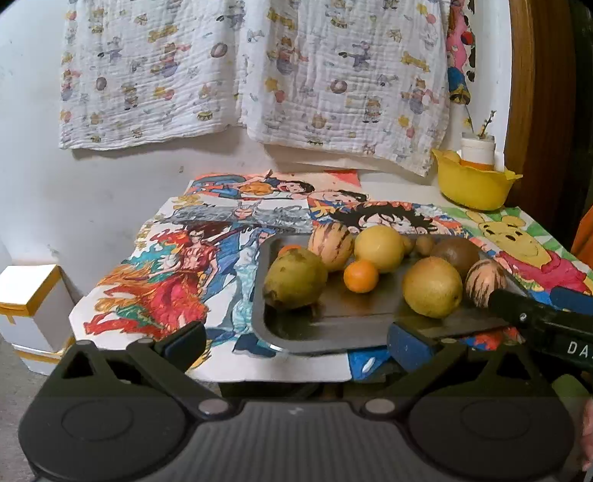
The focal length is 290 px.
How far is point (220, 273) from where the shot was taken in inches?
12.24

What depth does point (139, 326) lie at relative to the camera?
208mm

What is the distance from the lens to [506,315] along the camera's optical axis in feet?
0.47

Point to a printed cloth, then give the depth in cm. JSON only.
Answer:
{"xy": [252, 65], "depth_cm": 47.6}

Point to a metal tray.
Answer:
[332,333]

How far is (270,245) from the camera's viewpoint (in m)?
0.34

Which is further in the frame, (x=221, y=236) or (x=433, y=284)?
(x=221, y=236)

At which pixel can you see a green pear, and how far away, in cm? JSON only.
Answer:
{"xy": [294, 277], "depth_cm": 23.0}

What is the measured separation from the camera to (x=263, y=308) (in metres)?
0.23

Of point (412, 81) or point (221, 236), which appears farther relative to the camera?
point (412, 81)

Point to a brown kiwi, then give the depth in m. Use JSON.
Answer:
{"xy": [455, 253], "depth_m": 0.283}

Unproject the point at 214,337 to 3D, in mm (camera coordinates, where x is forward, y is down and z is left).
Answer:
(221, 80, 68)

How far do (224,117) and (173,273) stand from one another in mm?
388

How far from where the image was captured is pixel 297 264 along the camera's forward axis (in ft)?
0.78

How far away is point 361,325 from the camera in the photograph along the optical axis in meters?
0.24

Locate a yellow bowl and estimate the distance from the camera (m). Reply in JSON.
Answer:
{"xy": [472, 182], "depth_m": 0.486}

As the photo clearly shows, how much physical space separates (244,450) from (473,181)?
59.4cm

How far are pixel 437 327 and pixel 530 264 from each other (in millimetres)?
287

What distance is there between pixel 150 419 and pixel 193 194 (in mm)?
493

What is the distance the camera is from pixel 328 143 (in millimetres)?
592

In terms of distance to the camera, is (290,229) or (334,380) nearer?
(334,380)

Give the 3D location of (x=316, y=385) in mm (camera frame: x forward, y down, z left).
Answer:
(185, 104, -14)
